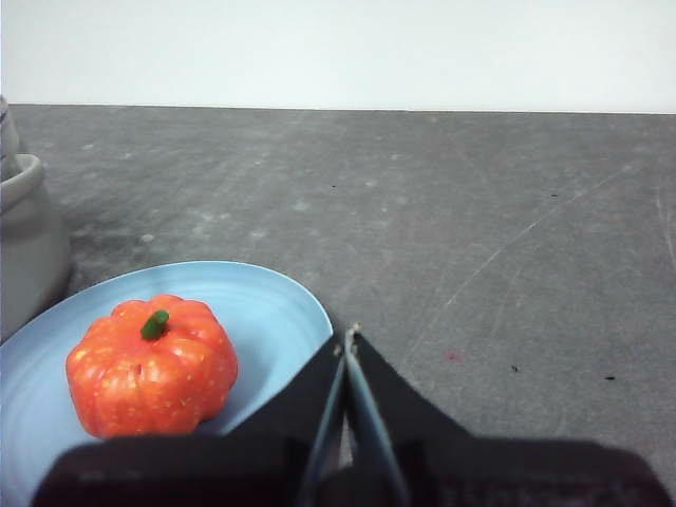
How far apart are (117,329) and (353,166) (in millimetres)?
370

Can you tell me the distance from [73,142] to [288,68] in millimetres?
334

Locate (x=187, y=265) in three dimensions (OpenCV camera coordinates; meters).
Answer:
(-0.118, 0.010, 0.353)

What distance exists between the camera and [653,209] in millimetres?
439

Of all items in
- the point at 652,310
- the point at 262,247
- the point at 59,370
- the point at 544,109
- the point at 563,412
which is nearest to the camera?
the point at 563,412

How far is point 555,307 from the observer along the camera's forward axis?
12.99 inches

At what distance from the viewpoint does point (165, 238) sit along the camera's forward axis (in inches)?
17.23

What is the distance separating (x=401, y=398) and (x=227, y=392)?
186 millimetres

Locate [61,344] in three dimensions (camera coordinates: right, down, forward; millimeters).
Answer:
(-184, 60, 308)

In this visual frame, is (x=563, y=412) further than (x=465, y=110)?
No

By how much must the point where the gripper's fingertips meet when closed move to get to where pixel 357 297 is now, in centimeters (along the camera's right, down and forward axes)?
(0.8, 0.8, 21.9)

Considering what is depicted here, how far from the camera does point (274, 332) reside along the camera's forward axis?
1.041 ft

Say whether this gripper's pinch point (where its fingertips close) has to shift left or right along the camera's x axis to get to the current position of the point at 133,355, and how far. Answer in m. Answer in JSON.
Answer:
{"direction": "left", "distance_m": 0.102}

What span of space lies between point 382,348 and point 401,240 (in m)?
0.134

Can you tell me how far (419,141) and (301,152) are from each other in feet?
0.512

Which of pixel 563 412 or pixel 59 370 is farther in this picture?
pixel 59 370

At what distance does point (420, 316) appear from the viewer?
33.0cm

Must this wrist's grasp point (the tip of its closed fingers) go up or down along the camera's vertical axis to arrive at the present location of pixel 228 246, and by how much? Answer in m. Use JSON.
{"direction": "up", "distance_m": 0.031}

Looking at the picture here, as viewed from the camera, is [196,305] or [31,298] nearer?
[196,305]

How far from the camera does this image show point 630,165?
0.526m

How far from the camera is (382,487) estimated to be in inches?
2.91

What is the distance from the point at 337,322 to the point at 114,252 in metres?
0.221

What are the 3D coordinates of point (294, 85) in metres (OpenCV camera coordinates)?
(-0.084, -0.268, 0.765)

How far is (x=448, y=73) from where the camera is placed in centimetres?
70.9

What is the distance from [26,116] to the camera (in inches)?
31.61

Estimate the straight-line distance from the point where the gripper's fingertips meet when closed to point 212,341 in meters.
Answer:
0.133

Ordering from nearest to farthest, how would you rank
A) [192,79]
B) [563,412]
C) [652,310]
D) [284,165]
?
[563,412]
[652,310]
[284,165]
[192,79]
